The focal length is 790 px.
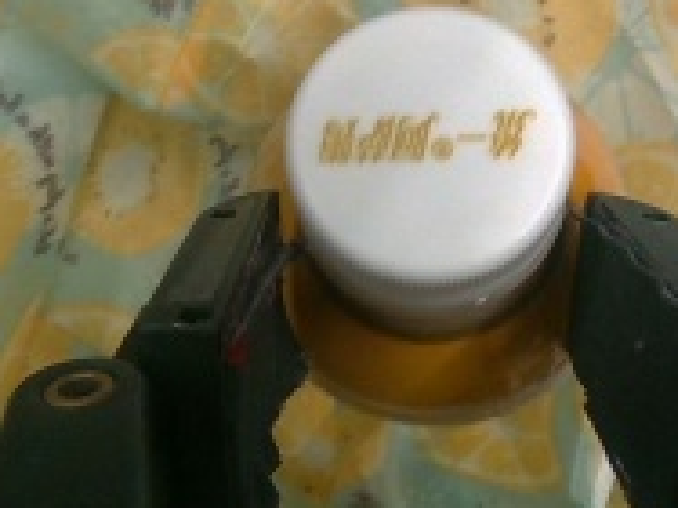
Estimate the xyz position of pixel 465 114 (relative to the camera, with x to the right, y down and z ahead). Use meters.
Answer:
(0.015, -0.016, 0.092)

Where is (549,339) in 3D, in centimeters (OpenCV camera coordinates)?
(2.9, 1.2, 10.7)

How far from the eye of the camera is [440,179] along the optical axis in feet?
0.295

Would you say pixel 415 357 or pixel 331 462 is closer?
pixel 415 357

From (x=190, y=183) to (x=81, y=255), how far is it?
0.039 meters

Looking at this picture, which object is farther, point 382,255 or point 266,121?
point 266,121

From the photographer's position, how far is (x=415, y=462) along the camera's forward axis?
0.193 meters

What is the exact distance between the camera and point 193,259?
0.091 meters

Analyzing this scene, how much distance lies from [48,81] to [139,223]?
53mm

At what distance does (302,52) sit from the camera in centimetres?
18.6

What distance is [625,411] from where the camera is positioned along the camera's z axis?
0.088 metres

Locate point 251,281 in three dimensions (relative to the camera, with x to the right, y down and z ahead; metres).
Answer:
(-0.010, 0.003, 0.090)

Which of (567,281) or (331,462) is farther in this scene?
(331,462)

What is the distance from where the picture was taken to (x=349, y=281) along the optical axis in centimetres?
9.4

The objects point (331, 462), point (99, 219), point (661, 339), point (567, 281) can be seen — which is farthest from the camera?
point (99, 219)

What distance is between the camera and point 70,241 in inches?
9.30

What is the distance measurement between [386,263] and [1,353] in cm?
15.8

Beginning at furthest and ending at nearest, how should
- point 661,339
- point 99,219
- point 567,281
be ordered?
point 99,219
point 567,281
point 661,339

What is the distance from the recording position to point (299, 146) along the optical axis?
93 mm

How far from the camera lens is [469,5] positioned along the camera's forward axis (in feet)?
0.578

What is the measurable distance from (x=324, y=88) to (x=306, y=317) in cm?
3.2

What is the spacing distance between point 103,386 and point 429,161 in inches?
1.69

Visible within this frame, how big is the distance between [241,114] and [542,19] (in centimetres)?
7.6
